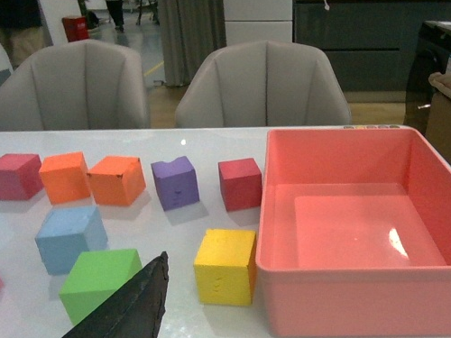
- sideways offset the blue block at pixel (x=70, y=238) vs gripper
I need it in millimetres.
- left by 252 mm
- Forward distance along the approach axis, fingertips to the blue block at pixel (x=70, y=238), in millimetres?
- 260 mm
